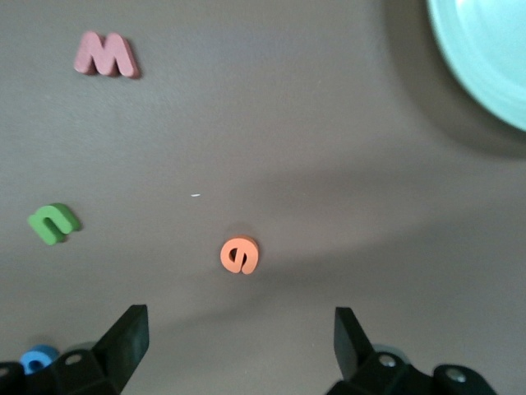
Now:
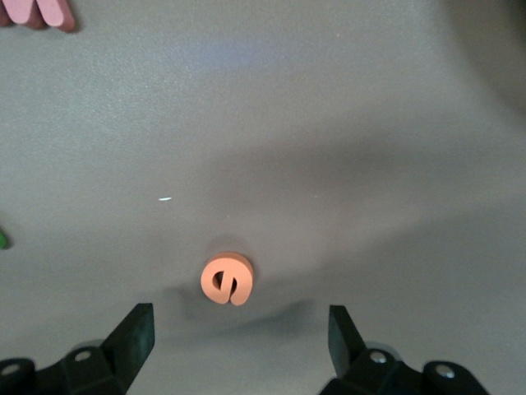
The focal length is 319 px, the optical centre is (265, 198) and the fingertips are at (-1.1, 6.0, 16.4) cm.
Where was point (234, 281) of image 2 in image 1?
[244, 255]
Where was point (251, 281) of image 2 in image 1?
[257, 256]
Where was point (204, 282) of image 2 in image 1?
[222, 256]
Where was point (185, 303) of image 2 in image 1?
[207, 272]
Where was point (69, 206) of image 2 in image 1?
[125, 200]
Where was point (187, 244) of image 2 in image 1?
[211, 228]
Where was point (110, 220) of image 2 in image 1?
[154, 210]
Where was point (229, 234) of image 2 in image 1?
[243, 221]
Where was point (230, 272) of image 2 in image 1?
[242, 249]
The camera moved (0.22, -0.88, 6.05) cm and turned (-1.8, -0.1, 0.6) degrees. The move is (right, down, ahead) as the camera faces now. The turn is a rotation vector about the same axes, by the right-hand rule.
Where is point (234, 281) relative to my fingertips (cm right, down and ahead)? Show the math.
Match in image 1: (244, 255)
Lens distortion: small
With the camera's turn undone = (244, 255) rotated by (1.8, 0.1, -0.6) degrees = (245, 245)
Shift in y = 245 − 281 = -36 px
Pixels from centre = 245 − 198 = 47 px
Depth = (focal length × move down − pixels from centre × move ahead) ÷ shift = (319 × (-0.88) − 47 × 6.05) ÷ (-36) = (-280.72 − 284.35) ÷ (-36) = -565.07 ÷ (-36) = 15.7 cm
Right of the camera = (x − centre x) × depth ÷ focal length = (234 − 265) × 15.7 ÷ 319 = -1.5 cm
Down from the camera = (y − centre y) × depth ÷ focal length = (281 − 198) × 15.7 ÷ 319 = 4.1 cm
Offset = (right, down, depth) − fingertips = (-1.5, 4.1, 15.7) − (-1.1, 6.0, 16.4) = (-0.4, -1.9, -0.7) cm
Would closing now pinch that exact spot? no
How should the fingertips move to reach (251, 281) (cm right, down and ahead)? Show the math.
Match in image 1: (257, 256)
Lens distortion: small
With the camera's turn undone = (257, 256) rotated by (1.8, 0.1, -0.6) degrees = (258, 246)
Shift in y = 246 − 281 = -35 px
Pixels from centre = 246 − 198 = 48 px
Depth = (focal length × move down − pixels from centre × move ahead) ÷ shift = (319 × (-0.88) − 48 × 6.05) ÷ (-35) = (-280.72 − 290.4) ÷ (-35) = -571.12 ÷ (-35) = 16.3 cm
Right of the camera = (x − centre x) × depth ÷ focal length = (251 − 265) × 16.3 ÷ 319 = -0.7 cm
Down from the camera = (y − centre y) × depth ÷ focal length = (281 − 198) × 16.3 ÷ 319 = 4.2 cm
Offset = (right, down, depth) − fingertips = (-0.7, 4.2, 16.3) − (-1.1, 6.0, 16.4) = (0.4, -1.8, -0.1) cm
Would closing now pinch that exact spot? maybe
